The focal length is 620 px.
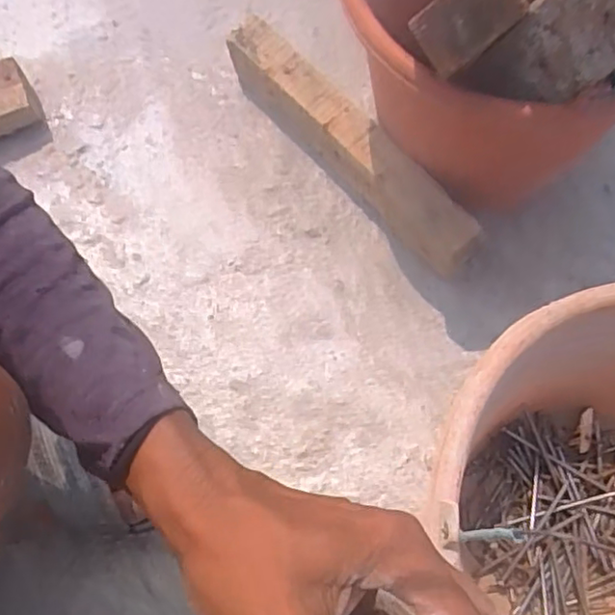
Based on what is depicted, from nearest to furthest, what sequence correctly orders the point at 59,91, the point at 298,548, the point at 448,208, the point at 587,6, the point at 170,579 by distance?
the point at 298,548
the point at 587,6
the point at 170,579
the point at 448,208
the point at 59,91

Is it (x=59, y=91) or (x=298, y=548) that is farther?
(x=59, y=91)

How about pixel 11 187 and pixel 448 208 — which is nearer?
pixel 11 187

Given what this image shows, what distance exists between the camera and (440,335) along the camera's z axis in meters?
0.583

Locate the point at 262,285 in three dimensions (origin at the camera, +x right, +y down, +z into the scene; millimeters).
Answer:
(-44, -19, 609)

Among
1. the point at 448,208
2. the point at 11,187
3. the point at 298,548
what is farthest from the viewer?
the point at 448,208

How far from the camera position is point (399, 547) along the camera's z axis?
0.218 m

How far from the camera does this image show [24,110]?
644 mm

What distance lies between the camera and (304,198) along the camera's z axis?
63.4 cm

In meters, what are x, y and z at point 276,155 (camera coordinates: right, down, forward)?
(-0.032, -0.151, 0.653)

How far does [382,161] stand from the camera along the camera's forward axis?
1.899 feet

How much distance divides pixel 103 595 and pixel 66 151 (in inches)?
17.51

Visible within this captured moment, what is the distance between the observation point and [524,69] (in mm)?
404

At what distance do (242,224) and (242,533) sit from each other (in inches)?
17.52

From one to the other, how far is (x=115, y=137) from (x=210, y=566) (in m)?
0.562

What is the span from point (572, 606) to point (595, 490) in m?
0.097

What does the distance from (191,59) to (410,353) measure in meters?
0.395

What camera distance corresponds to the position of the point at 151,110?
687 mm

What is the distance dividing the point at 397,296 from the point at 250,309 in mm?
142

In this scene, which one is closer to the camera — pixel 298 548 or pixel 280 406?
pixel 298 548

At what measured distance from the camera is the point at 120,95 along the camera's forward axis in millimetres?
700

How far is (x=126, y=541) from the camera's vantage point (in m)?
0.529

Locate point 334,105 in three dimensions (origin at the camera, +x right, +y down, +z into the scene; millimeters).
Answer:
(24, -181, 594)
